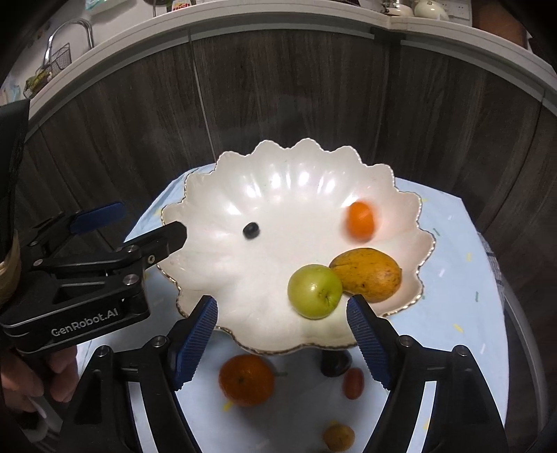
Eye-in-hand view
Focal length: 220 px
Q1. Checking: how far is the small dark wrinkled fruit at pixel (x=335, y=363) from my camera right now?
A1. Along the camera's viewing axis, the small dark wrinkled fruit at pixel (x=335, y=363) is 15.1 cm out.

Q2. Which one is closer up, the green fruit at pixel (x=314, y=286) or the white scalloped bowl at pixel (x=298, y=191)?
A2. Between the green fruit at pixel (x=314, y=286) and the white scalloped bowl at pixel (x=298, y=191), the one more in the foreground is the green fruit.

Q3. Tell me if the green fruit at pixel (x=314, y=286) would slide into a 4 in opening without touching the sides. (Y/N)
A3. Y

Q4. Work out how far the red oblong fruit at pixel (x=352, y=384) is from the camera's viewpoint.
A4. The red oblong fruit at pixel (x=352, y=384) is at a depth of 14.3 cm.

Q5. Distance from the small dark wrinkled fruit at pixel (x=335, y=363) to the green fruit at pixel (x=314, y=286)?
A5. The 3D distance between the green fruit at pixel (x=314, y=286) and the small dark wrinkled fruit at pixel (x=335, y=363) comes to 6.8 cm.

